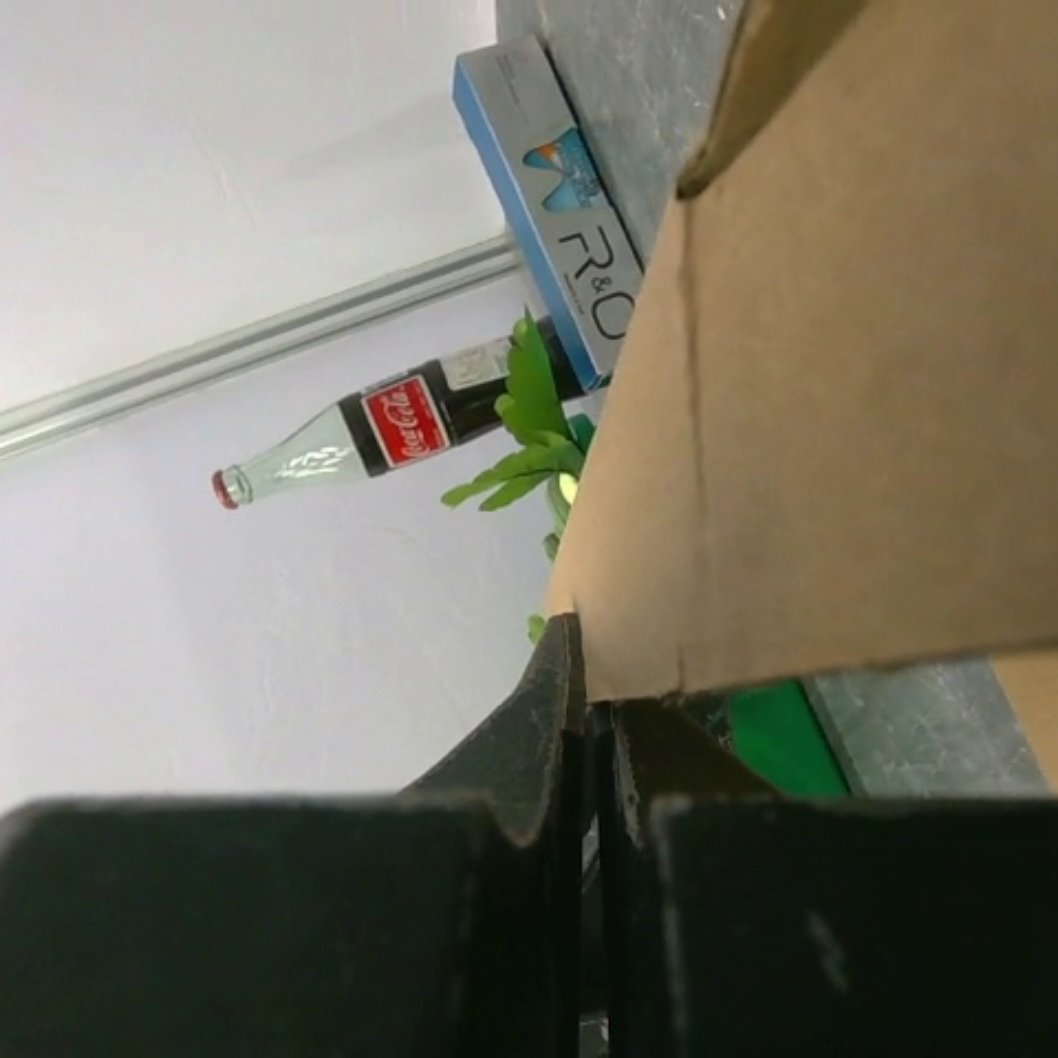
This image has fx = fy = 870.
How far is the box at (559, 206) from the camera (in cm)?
46.9
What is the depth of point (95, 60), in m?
0.478
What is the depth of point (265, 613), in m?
0.763
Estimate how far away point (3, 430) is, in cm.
75.6
